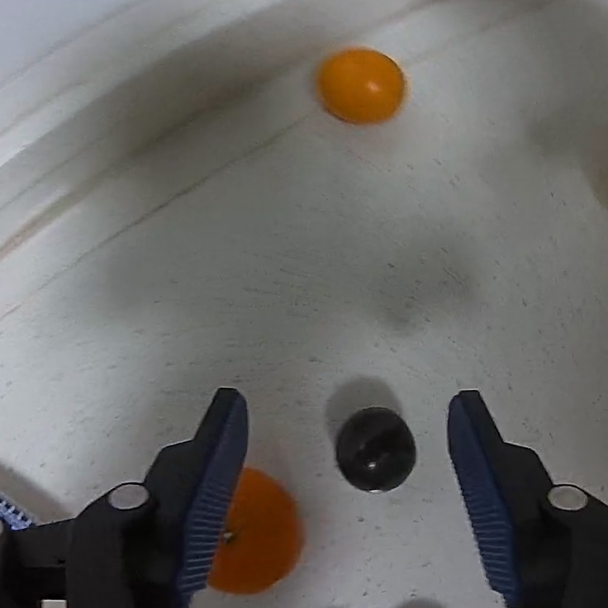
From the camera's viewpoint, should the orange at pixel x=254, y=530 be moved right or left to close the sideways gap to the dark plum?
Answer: right
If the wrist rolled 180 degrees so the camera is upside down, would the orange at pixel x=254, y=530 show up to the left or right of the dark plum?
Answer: right
